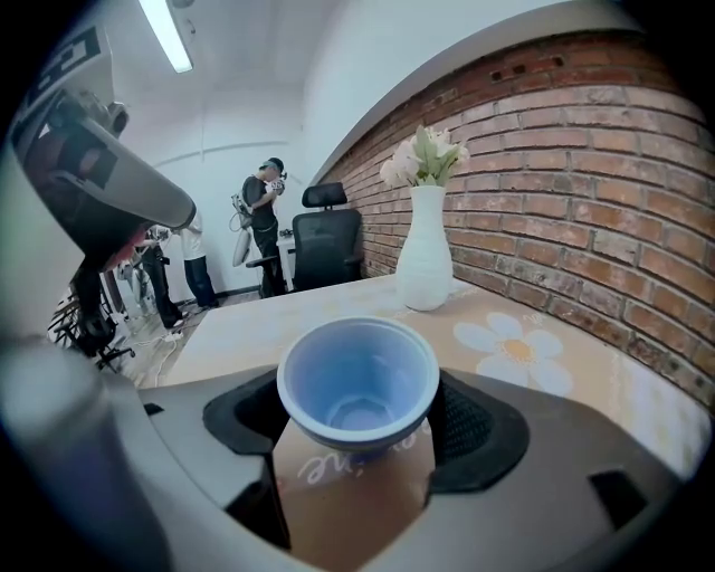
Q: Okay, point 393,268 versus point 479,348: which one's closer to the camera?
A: Point 479,348
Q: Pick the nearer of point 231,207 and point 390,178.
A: Point 390,178
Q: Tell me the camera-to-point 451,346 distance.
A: 0.197m
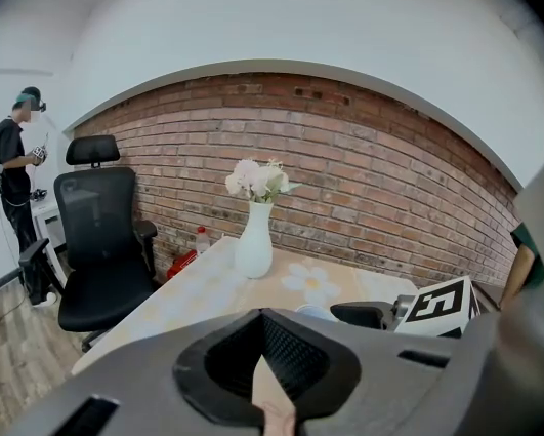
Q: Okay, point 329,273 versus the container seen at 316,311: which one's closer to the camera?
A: The container seen at 316,311
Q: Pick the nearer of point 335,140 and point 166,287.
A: Point 166,287
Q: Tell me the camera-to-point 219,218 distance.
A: 0.757m
